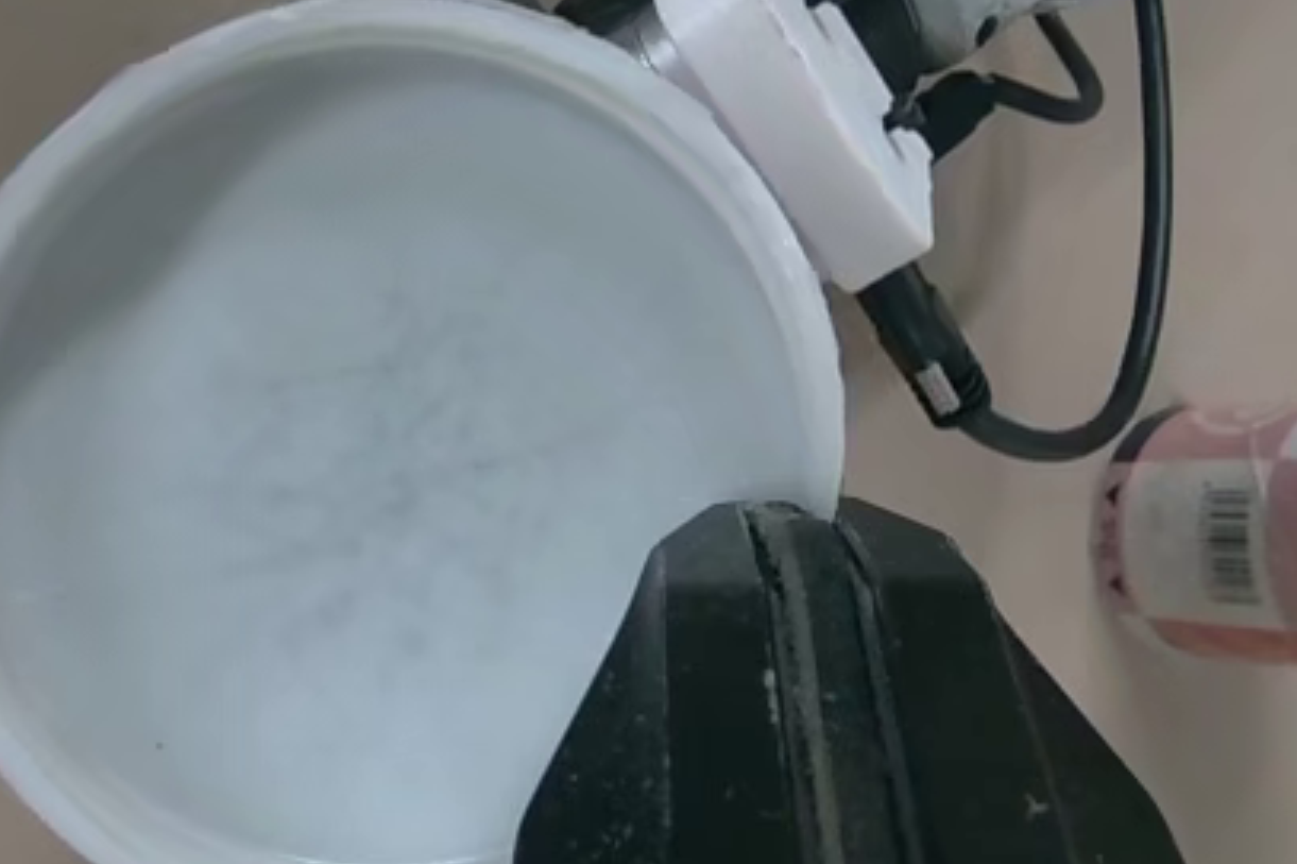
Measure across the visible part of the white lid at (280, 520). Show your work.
Real size ≈ 7.1 cm
Edge pixels: (48, 817), (636, 67)
Size in the image = sqrt((636 - 48)^2 + (817 - 67)^2) = 953 px
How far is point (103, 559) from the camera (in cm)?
10.1
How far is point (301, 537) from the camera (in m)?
0.107
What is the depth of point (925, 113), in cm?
23.3
